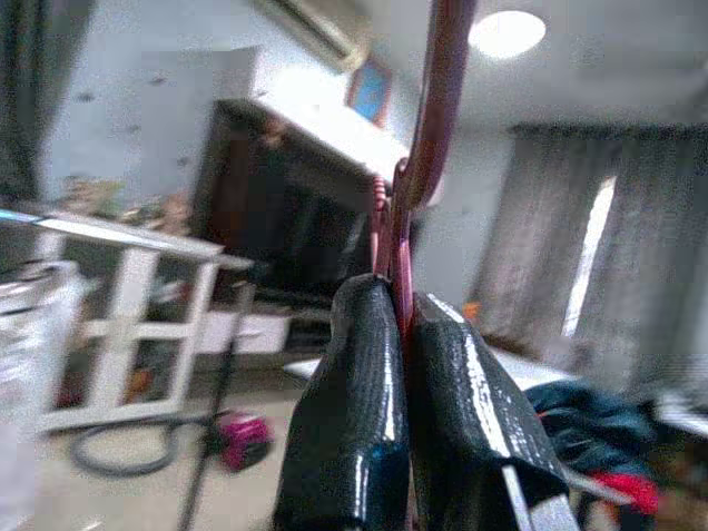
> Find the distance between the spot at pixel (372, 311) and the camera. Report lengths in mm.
~75 mm.
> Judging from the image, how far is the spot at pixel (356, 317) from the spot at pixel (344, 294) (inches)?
~0.4 in.
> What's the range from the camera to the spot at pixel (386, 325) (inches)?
~2.9 in.
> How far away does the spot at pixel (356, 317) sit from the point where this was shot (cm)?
~7.5 cm.
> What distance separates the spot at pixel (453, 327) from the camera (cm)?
~7.4 cm.
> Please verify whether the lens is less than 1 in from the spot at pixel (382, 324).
No.
